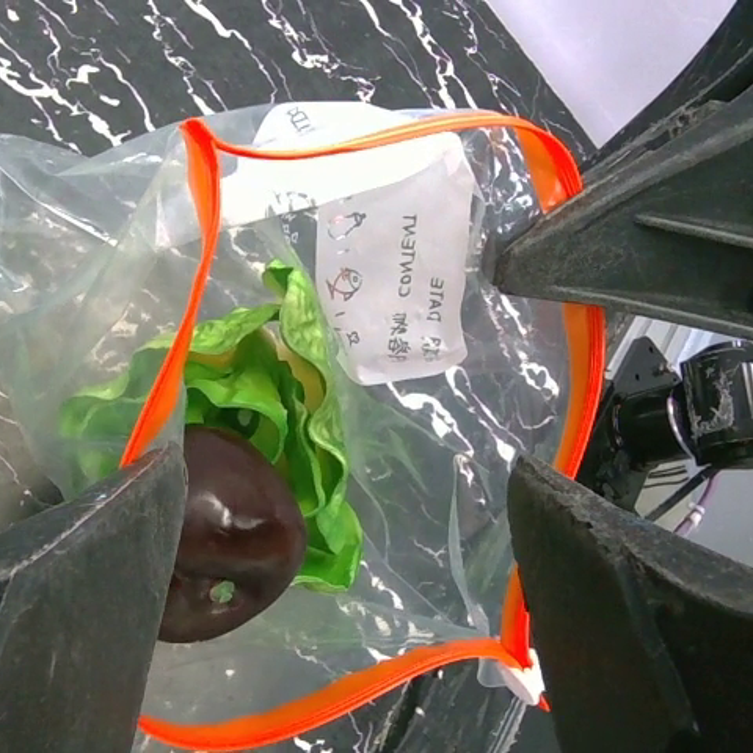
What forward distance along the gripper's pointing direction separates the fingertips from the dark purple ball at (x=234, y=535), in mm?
10

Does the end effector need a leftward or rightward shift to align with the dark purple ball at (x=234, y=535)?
left

